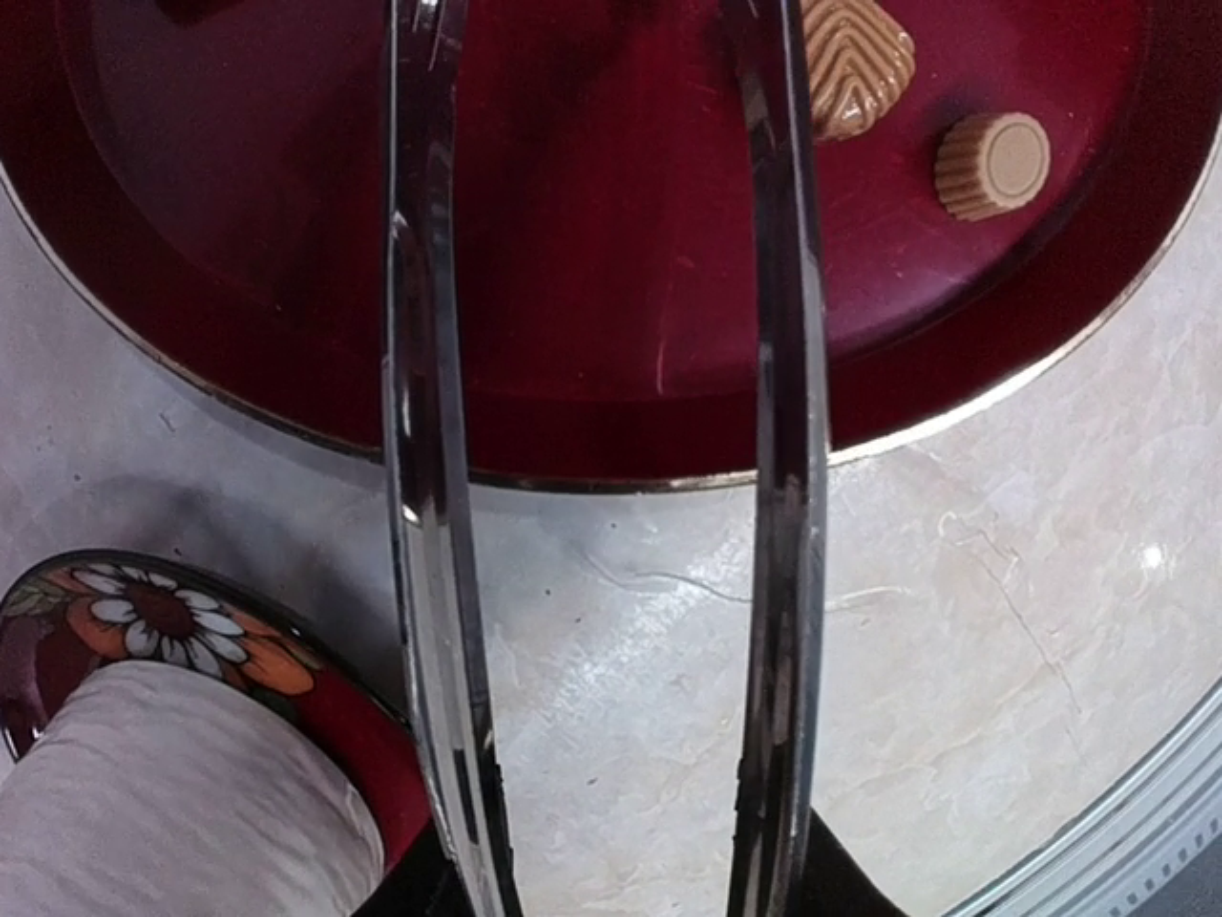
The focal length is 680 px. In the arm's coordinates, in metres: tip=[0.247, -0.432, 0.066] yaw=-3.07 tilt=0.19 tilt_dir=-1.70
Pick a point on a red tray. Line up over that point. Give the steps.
Red tray: pixel (188, 142)
Spot straight below the gripper: (607, 619)
Error right in the image ≈ -0.086 m
Error up in the image ≈ 0.109 m
Image right, in the arm's axes = (cos(yaw), sin(yaw)) = (cos(-3.07), sin(-3.07)) = (-0.997, -0.072)
Image up, in the arm's axes = (-sin(yaw), cos(yaw)) = (0.072, -0.997)
Move = error right × image right + error up × image up = -0.086 × (-0.997, -0.072) + 0.109 × (0.072, -0.997) = (0.094, -0.102) m
Goal = tip + move = (0.247, -0.432) + (0.094, -0.102) = (0.341, -0.534) m
Length of the move = √(0.094² + (-0.102)²) = 0.139 m
Lined up before the move (within 0.02 m)? 0.139 ≥ 0.02, so no
